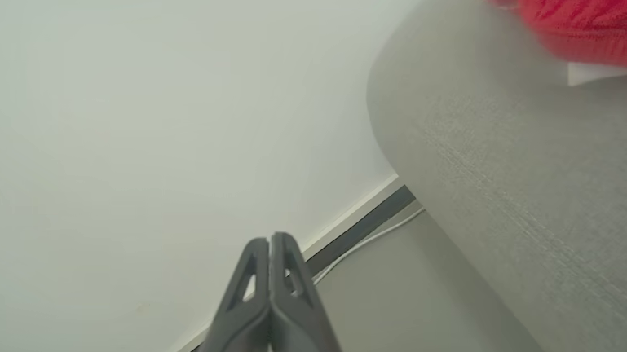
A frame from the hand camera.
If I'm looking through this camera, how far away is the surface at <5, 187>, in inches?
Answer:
22.0
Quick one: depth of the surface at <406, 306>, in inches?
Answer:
25.0
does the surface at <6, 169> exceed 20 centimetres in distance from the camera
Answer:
yes
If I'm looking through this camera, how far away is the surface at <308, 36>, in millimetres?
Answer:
566
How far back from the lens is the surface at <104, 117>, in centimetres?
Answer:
54.7
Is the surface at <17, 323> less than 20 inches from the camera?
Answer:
no
